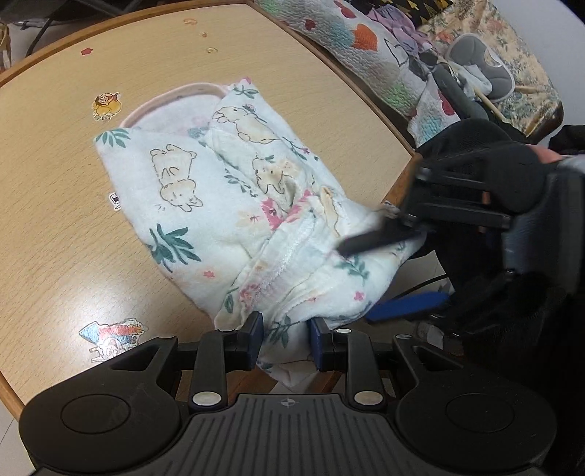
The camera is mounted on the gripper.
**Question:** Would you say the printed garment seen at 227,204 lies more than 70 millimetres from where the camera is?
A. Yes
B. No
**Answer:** A.

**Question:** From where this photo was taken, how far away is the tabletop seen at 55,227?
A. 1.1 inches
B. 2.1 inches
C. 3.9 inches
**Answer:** C.

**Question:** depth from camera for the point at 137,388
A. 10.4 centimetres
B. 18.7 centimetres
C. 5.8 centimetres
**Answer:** C.

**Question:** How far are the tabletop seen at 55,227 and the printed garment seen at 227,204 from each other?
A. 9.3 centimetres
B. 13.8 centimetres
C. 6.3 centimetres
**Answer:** A.

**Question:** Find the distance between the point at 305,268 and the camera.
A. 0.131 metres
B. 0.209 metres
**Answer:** A.

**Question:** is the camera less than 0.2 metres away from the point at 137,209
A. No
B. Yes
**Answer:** B.

